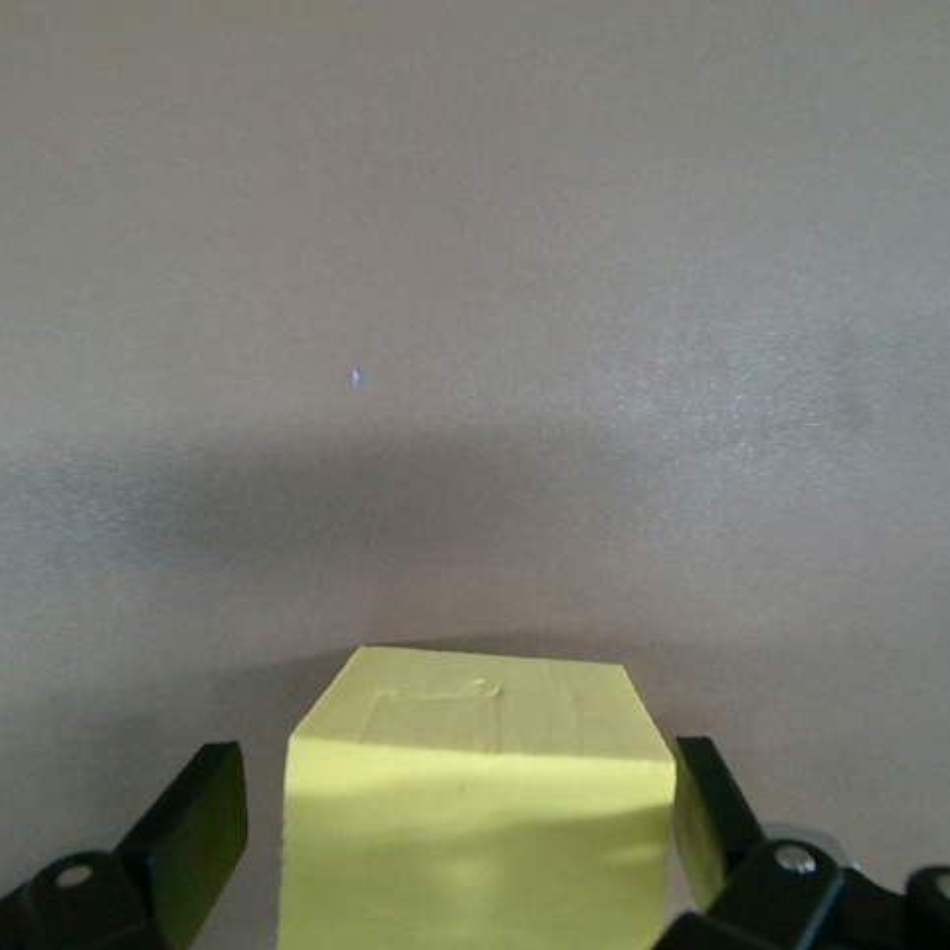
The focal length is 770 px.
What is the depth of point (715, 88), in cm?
17.6
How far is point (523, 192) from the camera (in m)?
0.18
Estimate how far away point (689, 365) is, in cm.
17.8
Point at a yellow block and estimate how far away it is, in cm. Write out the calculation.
Location: (479, 800)
Edge pixels: (285, 796), (670, 811)
Apparent size = sqrt((670 - 285)^2 + (811 - 796)^2) = 385 px
True size: about 6.0 cm
Distance from the camera = focal length * true size / apparent size = 770 * 6.0 / 385 = 12.0 cm
